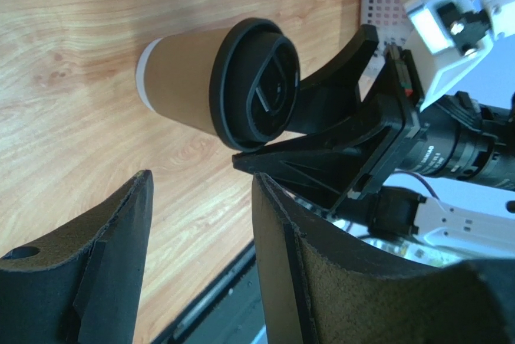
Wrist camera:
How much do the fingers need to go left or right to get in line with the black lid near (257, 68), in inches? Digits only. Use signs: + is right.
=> +1.3
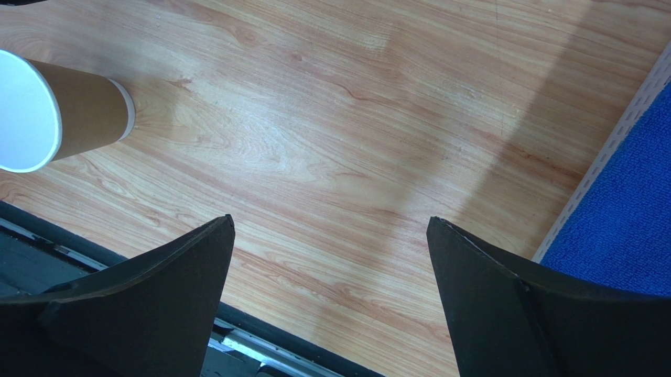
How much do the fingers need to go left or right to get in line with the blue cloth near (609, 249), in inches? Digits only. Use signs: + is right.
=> +5.3
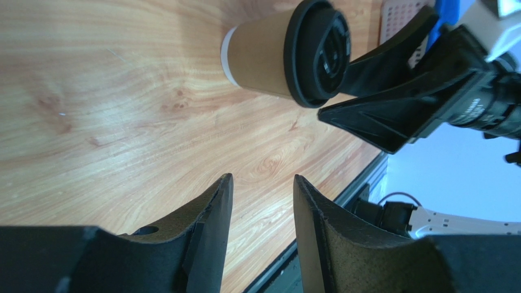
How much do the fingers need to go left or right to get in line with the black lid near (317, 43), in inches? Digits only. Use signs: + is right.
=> +1.5
